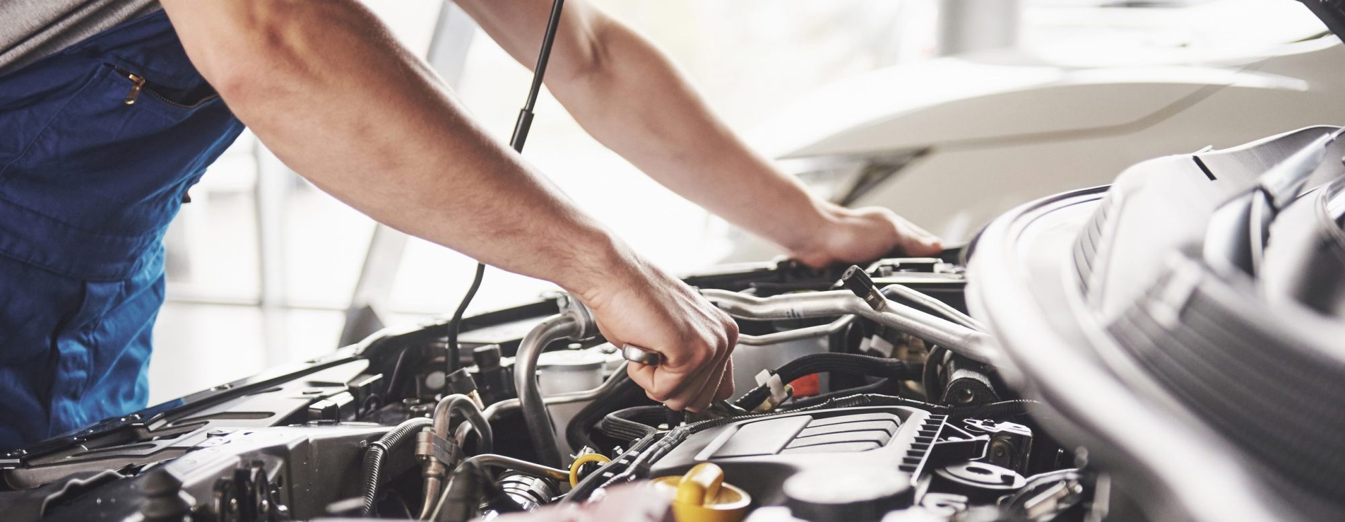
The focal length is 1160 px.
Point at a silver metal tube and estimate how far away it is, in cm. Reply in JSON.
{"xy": [860, 308], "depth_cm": 137.1}
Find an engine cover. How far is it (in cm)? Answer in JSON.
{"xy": [807, 447], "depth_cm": 104.8}
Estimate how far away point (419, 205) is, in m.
1.135
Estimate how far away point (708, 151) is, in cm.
187.0
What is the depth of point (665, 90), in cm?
186.6
